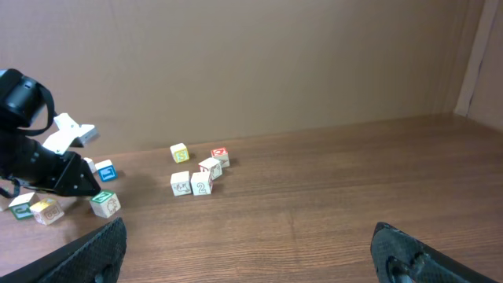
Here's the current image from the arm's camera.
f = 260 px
The pale cube located at [201, 181], left of the hand or right of it?

From what I can see, left.

I need to line up with the neighbour cube located at [105, 204]. How far sideways? Report lengths in inches.

Approximately 9.1 in left.

Given the gripper's current pointing direction, how far ahead of the fingertips is the neighbour cube located at [105, 204]? Report lengths in inches.

Something like 10.0 in.

